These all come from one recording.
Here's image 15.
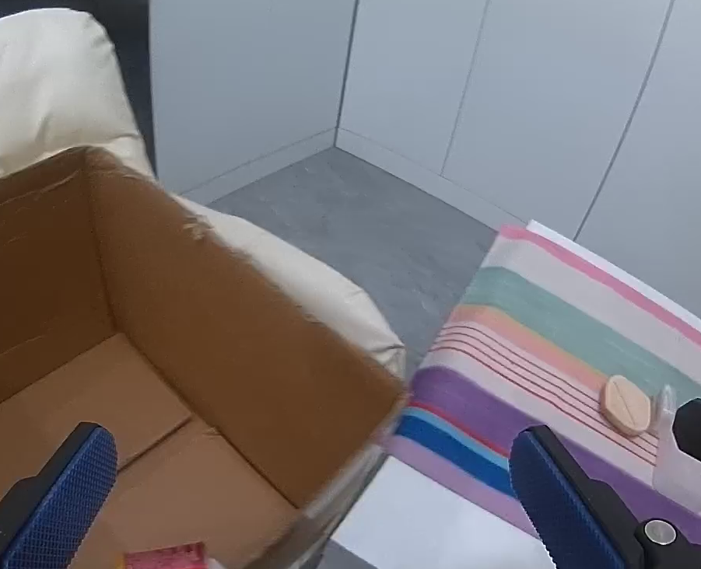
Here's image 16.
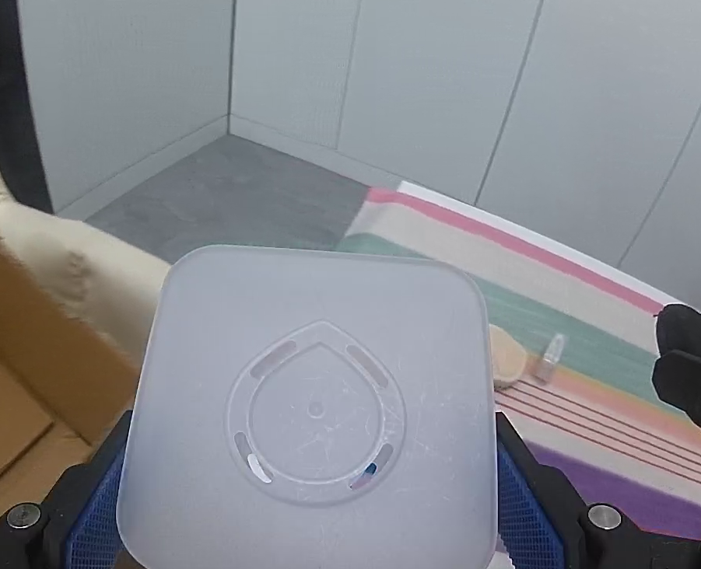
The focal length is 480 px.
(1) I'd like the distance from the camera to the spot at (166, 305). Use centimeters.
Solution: 10.6cm.
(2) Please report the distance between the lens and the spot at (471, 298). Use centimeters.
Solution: 11.5cm.
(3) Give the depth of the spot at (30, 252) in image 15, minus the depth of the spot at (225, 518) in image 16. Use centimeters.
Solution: 23.3cm.
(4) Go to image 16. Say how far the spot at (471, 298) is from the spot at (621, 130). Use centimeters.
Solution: 120.1cm.
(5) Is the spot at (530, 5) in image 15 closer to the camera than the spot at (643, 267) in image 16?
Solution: Yep.
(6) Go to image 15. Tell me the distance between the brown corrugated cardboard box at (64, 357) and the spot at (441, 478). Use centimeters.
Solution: 36.4cm.
